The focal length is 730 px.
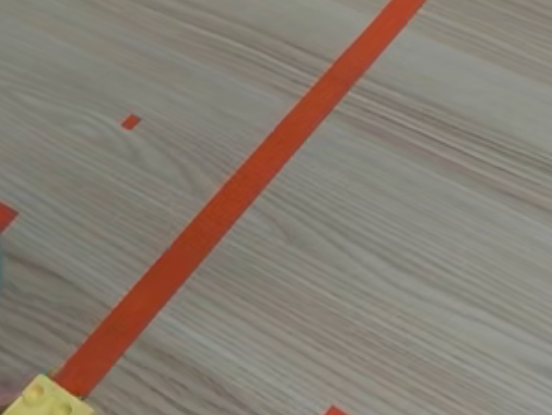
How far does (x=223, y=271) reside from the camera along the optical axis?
0.365 m

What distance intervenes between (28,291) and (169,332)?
0.076 metres

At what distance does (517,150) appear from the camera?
38.8cm

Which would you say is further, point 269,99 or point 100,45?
point 100,45

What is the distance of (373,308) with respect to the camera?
13.54 inches

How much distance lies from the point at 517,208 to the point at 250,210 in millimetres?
139

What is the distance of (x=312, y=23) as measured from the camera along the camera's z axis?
0.461m

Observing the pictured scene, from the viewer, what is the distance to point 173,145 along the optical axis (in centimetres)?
41.5

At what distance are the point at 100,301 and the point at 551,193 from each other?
0.771 ft

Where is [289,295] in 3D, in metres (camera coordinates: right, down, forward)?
(0.007, 0.043, 0.353)

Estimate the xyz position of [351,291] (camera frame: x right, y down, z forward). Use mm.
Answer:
(37, 41, 351)

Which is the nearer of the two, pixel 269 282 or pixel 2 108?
pixel 269 282

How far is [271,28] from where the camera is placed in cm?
46.2

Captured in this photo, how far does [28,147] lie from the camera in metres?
0.425

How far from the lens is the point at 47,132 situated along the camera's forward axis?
43.0cm

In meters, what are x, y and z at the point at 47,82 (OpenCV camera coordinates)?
(-0.136, -0.075, 0.454)

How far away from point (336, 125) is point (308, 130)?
0.053ft

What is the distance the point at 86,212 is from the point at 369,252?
0.151 metres

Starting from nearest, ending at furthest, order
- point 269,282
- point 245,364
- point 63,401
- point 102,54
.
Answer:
point 63,401
point 245,364
point 269,282
point 102,54

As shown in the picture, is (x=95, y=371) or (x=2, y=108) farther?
(x=2, y=108)

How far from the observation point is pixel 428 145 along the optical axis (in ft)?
1.300

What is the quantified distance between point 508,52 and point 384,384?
22.6 centimetres

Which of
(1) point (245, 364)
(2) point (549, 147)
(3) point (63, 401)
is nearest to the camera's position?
(3) point (63, 401)
